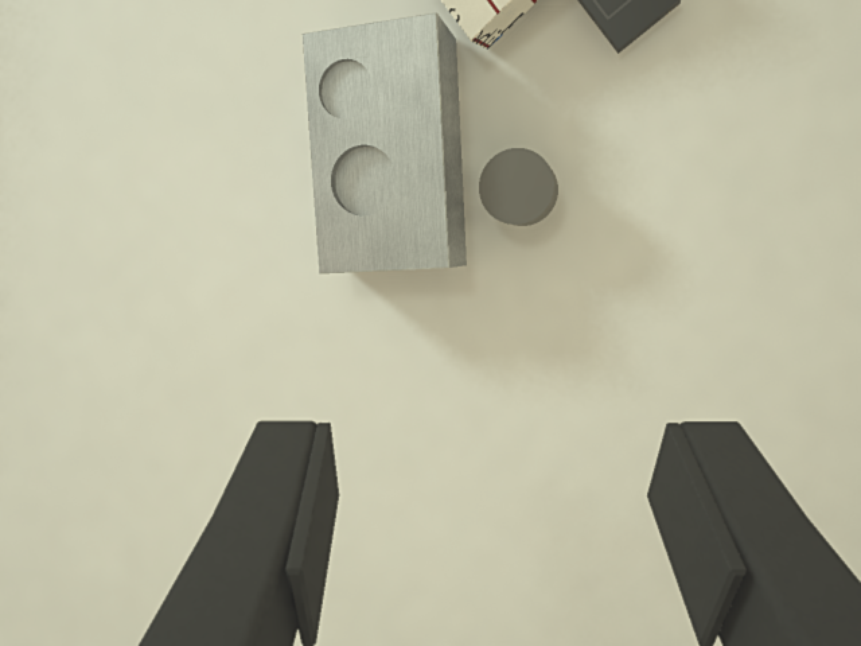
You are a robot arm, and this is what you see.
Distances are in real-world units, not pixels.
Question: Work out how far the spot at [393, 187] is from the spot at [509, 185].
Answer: 50mm

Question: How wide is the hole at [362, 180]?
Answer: 30mm

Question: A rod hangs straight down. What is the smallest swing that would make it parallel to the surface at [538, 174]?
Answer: 90°

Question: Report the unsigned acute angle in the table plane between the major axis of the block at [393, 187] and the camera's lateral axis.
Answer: 87°

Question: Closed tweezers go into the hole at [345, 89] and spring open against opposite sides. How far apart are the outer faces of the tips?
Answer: 25mm

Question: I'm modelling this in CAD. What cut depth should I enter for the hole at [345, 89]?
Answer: 3mm

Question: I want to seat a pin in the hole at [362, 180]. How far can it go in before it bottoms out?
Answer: 5mm

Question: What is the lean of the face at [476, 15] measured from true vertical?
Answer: 79°

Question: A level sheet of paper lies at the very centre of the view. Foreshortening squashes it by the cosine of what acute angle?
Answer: 17°

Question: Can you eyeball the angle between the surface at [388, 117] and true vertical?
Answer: 90°

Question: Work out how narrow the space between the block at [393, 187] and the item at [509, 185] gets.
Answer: 12mm

